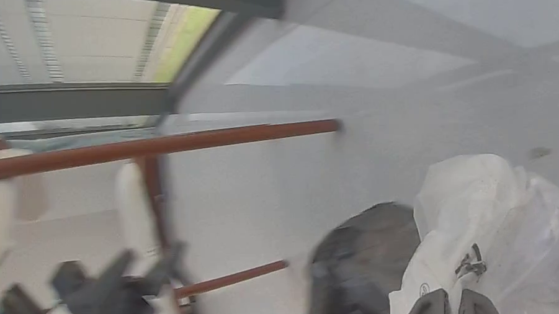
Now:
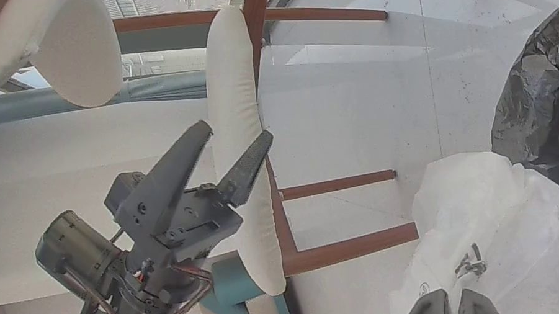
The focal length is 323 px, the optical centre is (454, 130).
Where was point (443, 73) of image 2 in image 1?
[314, 189]
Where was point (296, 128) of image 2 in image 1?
[202, 202]
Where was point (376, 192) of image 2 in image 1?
[273, 280]
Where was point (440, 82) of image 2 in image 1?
[312, 196]
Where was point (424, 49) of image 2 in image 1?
[299, 165]
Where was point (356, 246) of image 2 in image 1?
out of view
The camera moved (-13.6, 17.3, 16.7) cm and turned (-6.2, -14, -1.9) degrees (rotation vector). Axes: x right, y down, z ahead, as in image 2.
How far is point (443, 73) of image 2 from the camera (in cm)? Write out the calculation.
Match in image 1: (314, 189)
Lens distortion: too large to triangulate
Depth ≈ 67.4 cm
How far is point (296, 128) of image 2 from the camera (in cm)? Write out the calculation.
Match in image 1: (202, 202)
Lens distortion: too large to triangulate
Depth ≈ 149.9 cm
